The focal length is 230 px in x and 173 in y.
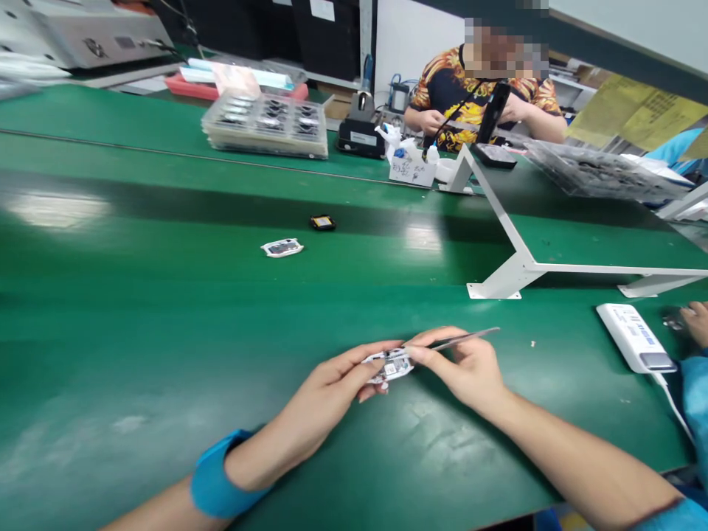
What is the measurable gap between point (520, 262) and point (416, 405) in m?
0.262

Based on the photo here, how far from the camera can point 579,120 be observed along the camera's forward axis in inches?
14.22

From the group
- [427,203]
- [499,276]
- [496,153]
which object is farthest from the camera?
[427,203]

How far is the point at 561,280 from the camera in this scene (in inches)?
14.01

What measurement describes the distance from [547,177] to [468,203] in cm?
20.1

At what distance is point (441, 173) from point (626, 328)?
2.032ft

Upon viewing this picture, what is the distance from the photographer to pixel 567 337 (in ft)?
0.941

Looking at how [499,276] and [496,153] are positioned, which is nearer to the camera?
[499,276]

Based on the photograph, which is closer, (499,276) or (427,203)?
(499,276)

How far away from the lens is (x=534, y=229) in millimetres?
270

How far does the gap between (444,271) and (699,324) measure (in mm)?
491

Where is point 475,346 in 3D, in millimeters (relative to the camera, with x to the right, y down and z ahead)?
(120, 111, 213)

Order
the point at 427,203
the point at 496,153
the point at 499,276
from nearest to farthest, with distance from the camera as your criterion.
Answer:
the point at 499,276 < the point at 496,153 < the point at 427,203

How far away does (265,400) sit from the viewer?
287 millimetres

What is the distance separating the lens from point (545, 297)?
0.338 metres

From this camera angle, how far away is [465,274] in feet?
1.287

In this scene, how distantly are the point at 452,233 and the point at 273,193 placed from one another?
0.380 meters

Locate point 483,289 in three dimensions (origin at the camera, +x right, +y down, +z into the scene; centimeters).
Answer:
(20.9, 5.4, 34.5)

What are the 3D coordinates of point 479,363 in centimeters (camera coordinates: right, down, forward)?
(12.0, 13.0, 20.4)

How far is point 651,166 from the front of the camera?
44.8cm

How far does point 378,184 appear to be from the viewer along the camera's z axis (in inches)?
23.41

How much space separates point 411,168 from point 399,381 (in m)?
0.581
